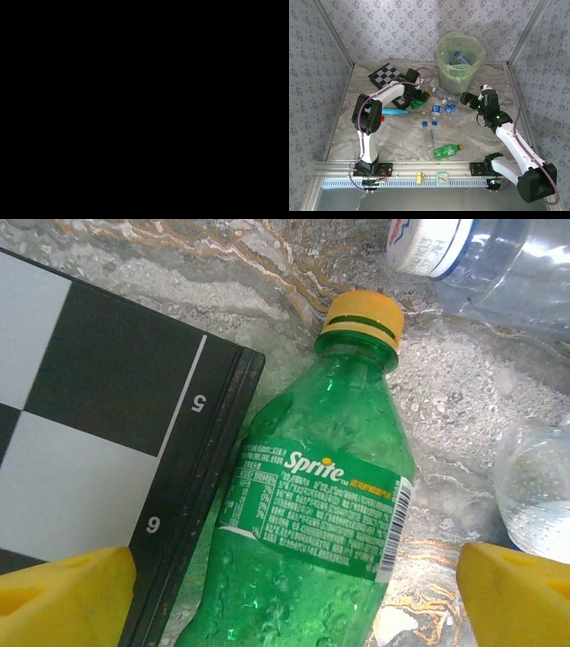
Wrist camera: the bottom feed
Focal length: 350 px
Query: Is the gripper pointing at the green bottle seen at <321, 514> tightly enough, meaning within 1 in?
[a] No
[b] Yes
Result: b
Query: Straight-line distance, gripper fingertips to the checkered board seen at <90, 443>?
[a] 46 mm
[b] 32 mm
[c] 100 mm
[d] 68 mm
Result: d
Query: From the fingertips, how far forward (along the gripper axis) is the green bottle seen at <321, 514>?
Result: 6 mm.
